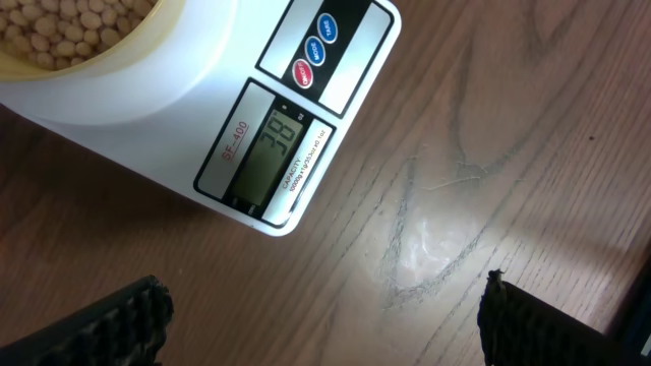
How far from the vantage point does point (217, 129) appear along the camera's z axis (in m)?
0.18

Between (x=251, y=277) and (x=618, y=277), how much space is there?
0.27m

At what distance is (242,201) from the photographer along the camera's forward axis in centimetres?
18.6

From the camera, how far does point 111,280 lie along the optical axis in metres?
0.20

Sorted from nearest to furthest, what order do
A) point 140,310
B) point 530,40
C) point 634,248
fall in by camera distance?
point 140,310
point 530,40
point 634,248

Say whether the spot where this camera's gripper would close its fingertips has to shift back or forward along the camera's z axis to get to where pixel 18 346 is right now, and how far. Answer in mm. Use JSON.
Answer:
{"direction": "back", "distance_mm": 37}

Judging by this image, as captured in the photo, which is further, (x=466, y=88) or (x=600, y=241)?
(x=600, y=241)

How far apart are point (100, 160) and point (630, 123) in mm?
353

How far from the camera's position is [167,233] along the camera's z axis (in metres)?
0.20

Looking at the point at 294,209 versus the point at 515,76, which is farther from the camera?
the point at 515,76

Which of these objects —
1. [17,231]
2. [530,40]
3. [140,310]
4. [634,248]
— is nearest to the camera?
[140,310]

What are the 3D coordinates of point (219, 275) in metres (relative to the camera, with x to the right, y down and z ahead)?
(-0.068, 0.057, 0.207)

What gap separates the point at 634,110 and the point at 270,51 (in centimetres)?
25.6

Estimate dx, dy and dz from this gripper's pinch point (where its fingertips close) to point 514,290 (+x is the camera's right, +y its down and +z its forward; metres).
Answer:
(0.049, -0.006, -0.010)

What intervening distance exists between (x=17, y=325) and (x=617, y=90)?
41.7 cm

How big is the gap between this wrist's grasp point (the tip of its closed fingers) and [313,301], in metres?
0.13

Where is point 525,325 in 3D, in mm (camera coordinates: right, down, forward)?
(47, 34, 78)

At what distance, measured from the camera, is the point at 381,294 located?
0.725 ft

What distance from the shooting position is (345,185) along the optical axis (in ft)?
0.70

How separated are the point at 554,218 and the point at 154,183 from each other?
26.9 centimetres

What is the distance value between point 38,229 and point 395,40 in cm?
23.7

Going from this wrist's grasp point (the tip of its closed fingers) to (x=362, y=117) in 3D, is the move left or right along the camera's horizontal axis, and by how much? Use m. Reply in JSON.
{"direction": "right", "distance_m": 0.023}

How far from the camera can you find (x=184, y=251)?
0.20 metres

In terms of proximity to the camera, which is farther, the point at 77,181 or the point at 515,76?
the point at 515,76

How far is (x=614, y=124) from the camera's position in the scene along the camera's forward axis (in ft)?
0.76

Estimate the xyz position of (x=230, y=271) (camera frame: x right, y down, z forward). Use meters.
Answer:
(-0.061, 0.056, 0.207)

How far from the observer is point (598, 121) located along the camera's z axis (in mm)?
231
